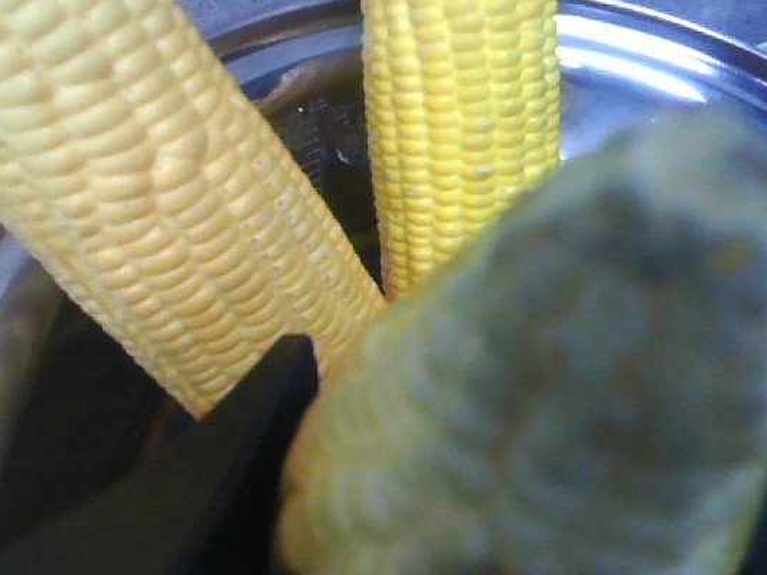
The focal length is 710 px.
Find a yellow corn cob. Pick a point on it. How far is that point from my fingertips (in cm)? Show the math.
Where the fingertips would meet: at (443, 375), depth ~ 12.0 cm
Yellow corn cob: at (463, 78), depth ~ 14.1 cm
Forward = object depth - fingertip depth = 14.1 - 12.0 = 2.1 cm
Right of the fingertips ~ 0.4 cm
Down from the fingertips ~ -5.4 cm
Straight-line distance = sqrt(forward**2 + right**2 + down**2) = sqrt(2.1**2 + 0.4**2 + (-5.4)**2) = 5.8 cm
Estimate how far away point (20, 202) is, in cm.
10.5
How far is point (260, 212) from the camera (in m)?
0.12
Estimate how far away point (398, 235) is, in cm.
16.2
